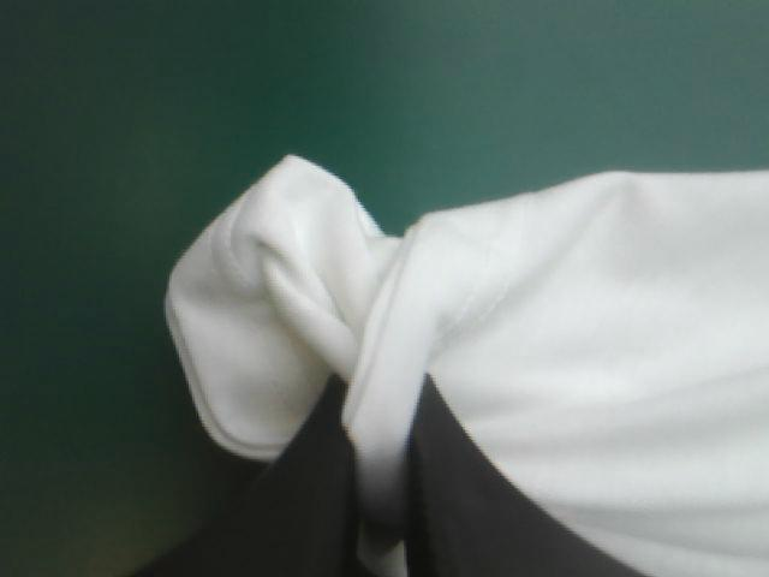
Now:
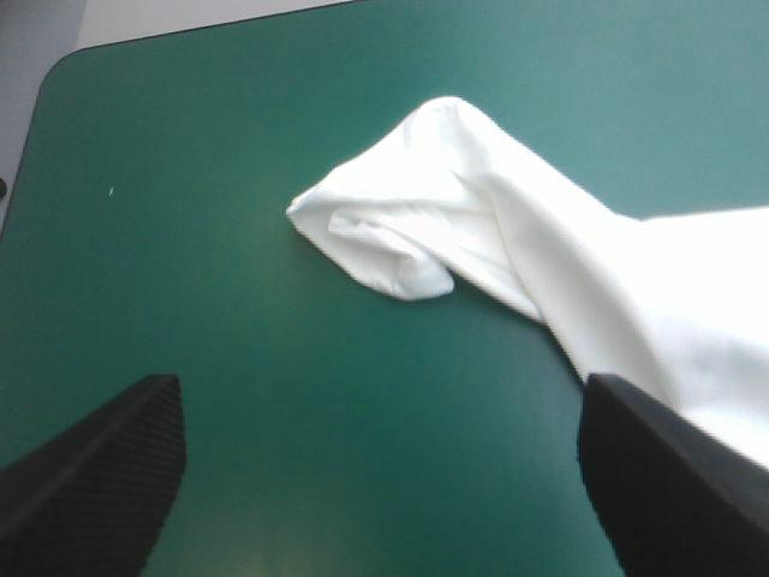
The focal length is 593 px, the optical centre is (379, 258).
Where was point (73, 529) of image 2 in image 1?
on the gripper
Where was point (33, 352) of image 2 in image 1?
out of view
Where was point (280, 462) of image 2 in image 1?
out of view
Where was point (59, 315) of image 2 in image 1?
out of view
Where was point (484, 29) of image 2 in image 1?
out of view
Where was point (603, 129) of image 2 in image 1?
out of view
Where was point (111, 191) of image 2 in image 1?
out of view
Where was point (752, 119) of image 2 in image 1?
out of view
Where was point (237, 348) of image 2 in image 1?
out of view
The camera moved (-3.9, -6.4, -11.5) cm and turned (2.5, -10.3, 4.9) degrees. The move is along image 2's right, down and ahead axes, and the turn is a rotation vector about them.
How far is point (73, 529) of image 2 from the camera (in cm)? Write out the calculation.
Match in image 1: it moves with the camera, so can't triangulate
Depth ≈ 8.1 cm
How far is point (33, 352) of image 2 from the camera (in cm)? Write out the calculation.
Match in image 1: out of view, so can't triangulate
Depth ≈ 34.0 cm
